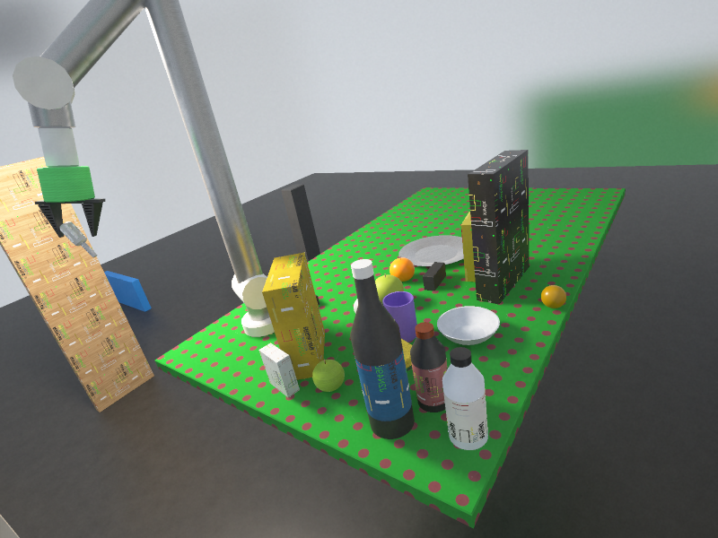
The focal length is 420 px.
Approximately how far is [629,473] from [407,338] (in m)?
1.091

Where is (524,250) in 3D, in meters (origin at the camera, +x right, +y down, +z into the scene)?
(0.421, -0.047, 1.069)

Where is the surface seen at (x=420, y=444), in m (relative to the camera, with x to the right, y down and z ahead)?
(0.097, 0.278, 0.666)

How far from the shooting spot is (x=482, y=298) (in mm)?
1004

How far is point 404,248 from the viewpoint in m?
1.340

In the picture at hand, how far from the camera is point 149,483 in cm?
174.4

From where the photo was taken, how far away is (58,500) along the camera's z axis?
1.749 m

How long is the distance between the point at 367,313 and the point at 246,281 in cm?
47.9

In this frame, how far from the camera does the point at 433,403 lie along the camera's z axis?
0.712 meters

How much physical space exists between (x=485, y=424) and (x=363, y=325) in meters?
0.239

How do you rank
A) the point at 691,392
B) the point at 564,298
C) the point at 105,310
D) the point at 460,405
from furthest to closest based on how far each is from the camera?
the point at 105,310, the point at 691,392, the point at 564,298, the point at 460,405

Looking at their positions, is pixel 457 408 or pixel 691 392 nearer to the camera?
pixel 457 408

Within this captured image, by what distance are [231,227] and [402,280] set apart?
1.551ft

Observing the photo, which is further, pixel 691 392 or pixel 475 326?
pixel 691 392

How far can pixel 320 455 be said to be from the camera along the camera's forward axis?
1.718 m

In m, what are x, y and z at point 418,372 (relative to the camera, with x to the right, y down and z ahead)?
(0.098, 0.171, 0.694)

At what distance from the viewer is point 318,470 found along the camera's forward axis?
165.3 cm

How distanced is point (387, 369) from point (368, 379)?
3.6 centimetres

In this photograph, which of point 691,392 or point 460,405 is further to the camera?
point 691,392

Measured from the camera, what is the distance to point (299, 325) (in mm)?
811

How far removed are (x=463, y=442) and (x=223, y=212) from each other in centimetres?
66.6

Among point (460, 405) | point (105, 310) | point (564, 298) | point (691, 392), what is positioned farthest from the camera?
point (105, 310)

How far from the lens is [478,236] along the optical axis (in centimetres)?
93.7
